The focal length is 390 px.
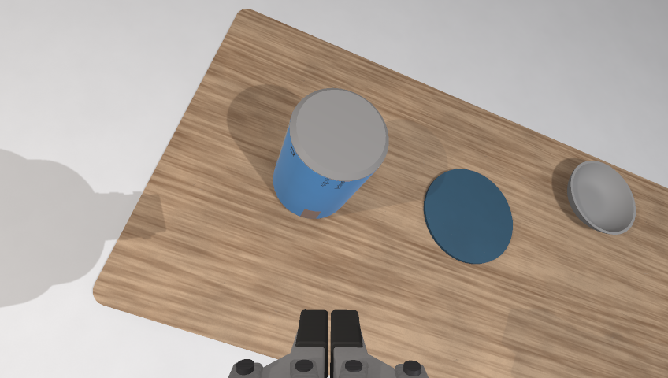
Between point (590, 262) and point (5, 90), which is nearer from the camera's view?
point (5, 90)

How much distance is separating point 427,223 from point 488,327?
0.114 metres

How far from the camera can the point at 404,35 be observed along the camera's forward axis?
47.6cm

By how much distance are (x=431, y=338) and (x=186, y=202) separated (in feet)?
0.823

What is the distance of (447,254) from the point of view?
0.392 metres

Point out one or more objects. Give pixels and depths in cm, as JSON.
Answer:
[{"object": "bowl", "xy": [601, 198], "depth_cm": 46.3}, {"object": "coaster", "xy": [468, 216], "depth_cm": 40.8}, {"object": "can", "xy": [328, 152], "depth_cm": 27.1}]

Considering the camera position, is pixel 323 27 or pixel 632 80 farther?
pixel 632 80

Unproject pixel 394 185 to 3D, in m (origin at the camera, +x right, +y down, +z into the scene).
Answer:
(0.061, -0.004, 0.402)

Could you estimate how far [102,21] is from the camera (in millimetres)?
382

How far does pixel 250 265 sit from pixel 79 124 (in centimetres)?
19.4

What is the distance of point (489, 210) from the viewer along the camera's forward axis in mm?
417

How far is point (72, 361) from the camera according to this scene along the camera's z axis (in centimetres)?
28.8

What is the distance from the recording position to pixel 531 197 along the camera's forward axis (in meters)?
0.442

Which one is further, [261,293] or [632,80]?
[632,80]

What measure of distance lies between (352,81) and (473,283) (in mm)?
245

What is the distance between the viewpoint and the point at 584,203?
45.4 cm

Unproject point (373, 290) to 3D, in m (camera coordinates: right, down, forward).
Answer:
(0.036, 0.093, 0.361)

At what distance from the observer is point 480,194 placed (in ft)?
1.382
